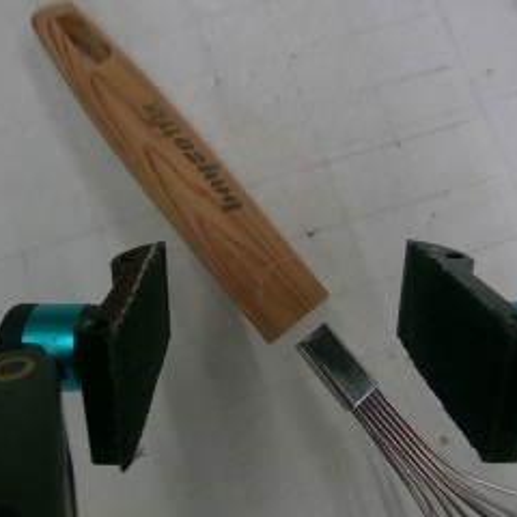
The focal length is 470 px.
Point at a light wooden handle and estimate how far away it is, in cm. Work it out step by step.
Position in the image: (197, 162)
Opposite edges: (142, 187), (201, 139)
Size in pixels = √((201 - 142)² + (187 - 139)²) = 76 px
Actual size ≈ 2.0 cm
Distance = focal length × actual size / size in pixels = 470 × 2.0 / 76 = 12.4 cm
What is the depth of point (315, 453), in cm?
13.0
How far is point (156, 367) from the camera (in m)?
0.09
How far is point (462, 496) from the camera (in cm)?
11.5
